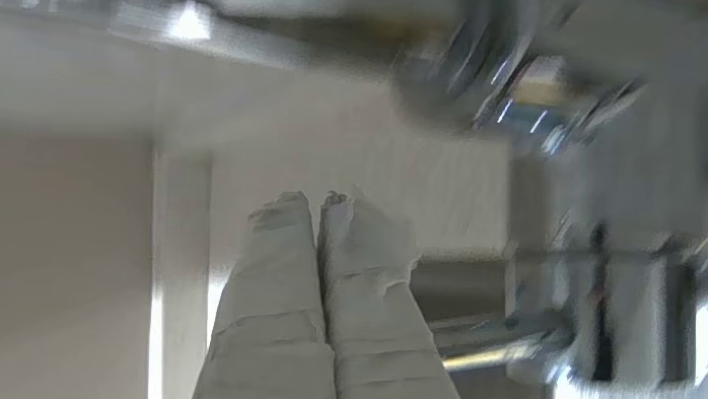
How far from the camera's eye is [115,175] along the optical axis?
50.5cm

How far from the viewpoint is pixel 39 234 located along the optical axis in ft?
1.538

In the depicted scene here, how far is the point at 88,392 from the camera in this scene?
18.99 inches

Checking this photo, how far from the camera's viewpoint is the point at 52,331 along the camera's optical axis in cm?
47.0

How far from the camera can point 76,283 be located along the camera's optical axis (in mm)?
484

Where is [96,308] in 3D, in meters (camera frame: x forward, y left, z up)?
(0.491, 0.205, -0.086)

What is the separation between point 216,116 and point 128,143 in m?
0.122

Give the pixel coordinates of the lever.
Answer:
[478, 345]

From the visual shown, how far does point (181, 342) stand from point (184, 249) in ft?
0.252

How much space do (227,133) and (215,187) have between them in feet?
0.173

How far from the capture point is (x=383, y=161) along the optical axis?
1.068 ft

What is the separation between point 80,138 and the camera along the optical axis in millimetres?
492

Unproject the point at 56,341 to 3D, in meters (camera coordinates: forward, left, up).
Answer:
(0.471, 0.231, -0.110)

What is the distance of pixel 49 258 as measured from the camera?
472mm
